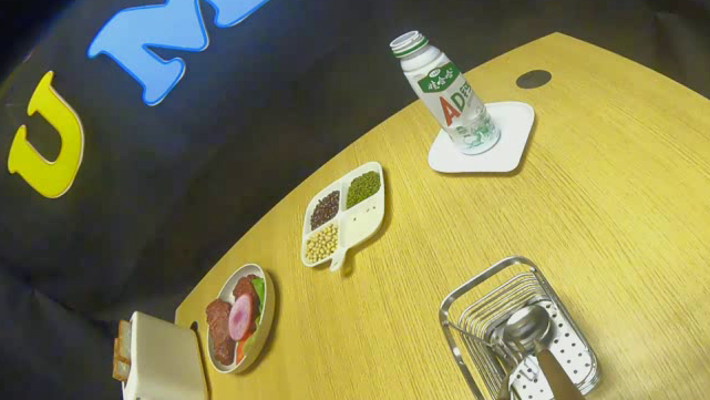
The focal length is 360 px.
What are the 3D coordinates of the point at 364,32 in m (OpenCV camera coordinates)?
(-0.013, -0.335, 0.575)

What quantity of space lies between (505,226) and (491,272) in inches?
5.52

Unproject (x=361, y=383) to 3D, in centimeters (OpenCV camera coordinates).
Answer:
(-0.4, 21.7, 34.0)

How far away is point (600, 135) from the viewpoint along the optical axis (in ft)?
1.123

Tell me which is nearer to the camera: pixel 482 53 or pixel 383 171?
pixel 383 171

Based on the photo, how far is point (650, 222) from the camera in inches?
9.50

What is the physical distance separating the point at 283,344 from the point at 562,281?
1.256 ft

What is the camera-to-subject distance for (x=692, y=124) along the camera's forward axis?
270 millimetres

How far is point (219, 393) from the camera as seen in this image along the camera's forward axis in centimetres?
52.8

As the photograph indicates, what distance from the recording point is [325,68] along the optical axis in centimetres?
61.2

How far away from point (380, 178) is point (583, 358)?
15.41 inches

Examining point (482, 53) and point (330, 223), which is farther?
point (482, 53)

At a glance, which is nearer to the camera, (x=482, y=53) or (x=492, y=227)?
(x=492, y=227)

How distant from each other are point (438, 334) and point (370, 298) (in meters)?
0.112

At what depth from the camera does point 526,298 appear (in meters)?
0.250

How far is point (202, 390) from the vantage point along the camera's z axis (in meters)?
0.539

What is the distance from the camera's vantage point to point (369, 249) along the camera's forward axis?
464 millimetres

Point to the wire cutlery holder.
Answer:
(572, 354)
